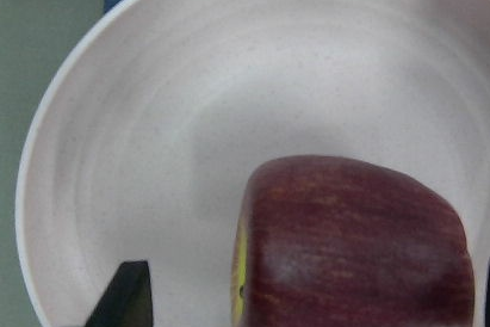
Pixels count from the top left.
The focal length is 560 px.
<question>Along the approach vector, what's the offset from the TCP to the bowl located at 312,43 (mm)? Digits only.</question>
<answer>48</answer>
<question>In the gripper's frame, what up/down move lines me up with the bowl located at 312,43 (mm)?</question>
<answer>63 up</answer>
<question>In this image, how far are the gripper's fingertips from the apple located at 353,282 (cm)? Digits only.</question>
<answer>2.4</answer>
